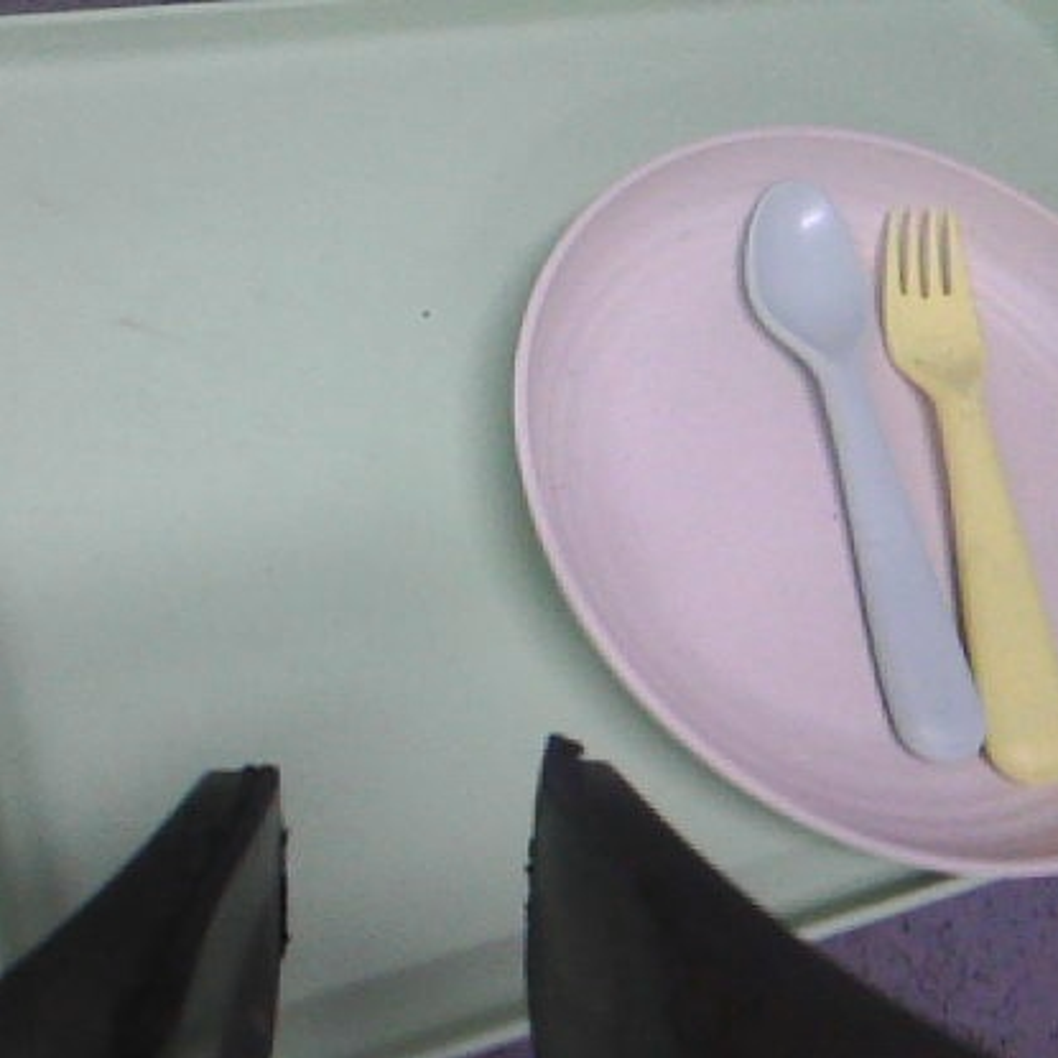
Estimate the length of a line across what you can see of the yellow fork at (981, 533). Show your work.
Actual size ≈ 15.9 cm
Endpoints: (906, 212), (1040, 783)
Apparent size = √((1040 - 906)² + (783 - 212)²) = 587 px
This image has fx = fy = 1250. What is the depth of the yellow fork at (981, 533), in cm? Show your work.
Distance = focal length · actual size / apparent size = 1250 · 15.9 / 587 = 33.9 cm
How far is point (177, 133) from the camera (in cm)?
32.9
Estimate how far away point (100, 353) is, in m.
0.300
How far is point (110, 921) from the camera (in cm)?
8.6
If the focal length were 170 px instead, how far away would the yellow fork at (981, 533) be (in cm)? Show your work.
Distance = focal length · actual size / apparent size = 170 · 15.9 / 587 = 4.6 cm
